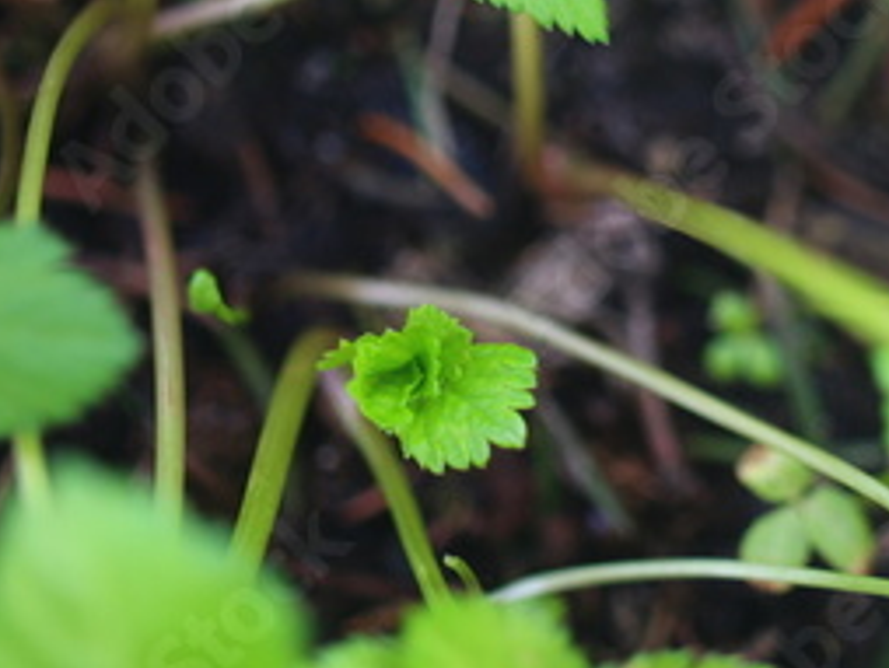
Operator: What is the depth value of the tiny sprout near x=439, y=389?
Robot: I'd say 0.21 m.
